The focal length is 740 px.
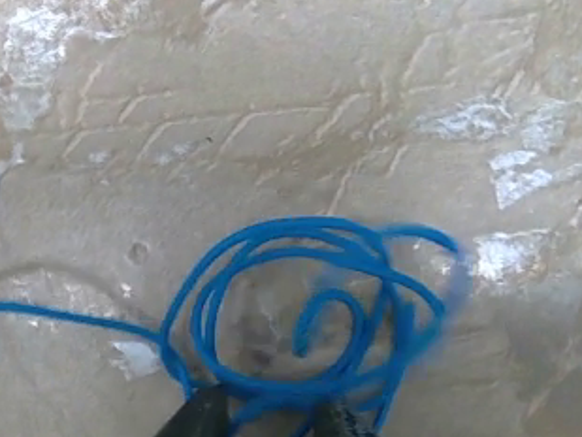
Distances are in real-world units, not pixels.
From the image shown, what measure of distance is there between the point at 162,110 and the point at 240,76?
0.016 meters

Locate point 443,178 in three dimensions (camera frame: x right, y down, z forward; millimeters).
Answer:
(29, -7, 144)

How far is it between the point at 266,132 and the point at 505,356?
0.066 metres

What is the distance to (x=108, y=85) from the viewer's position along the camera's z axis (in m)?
0.145

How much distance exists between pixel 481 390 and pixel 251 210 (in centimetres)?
6.0

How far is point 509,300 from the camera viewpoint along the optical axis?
147 millimetres

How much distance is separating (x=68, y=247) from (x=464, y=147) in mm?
81

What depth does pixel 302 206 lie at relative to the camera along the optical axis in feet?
0.481

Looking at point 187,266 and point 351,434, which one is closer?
point 351,434

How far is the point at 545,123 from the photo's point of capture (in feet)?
0.465

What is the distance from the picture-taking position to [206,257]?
0.490 feet

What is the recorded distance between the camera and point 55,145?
0.148 m

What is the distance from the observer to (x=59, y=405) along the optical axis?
0.513 ft

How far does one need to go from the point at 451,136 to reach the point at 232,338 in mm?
59

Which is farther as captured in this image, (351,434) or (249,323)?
(249,323)

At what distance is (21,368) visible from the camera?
0.156 metres

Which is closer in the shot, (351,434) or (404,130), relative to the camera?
(351,434)

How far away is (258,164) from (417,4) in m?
0.041

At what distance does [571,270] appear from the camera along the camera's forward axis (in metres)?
0.146

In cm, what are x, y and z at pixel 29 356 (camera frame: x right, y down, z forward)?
(-5.6, 3.0, 15.5)

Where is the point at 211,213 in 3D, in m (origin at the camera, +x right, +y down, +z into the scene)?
(-0.016, -0.001, 0.148)
